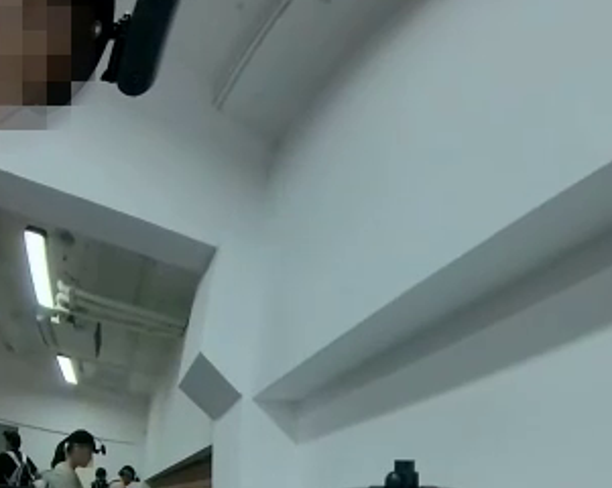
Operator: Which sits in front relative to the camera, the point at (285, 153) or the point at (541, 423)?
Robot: The point at (541, 423) is closest.
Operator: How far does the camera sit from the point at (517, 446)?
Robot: Depth: 0.35 m.
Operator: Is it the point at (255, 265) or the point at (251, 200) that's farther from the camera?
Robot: It would be the point at (251, 200).
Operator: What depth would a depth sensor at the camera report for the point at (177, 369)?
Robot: Roughly 2.91 m from the viewpoint.
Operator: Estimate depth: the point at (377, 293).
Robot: Depth: 0.60 m.
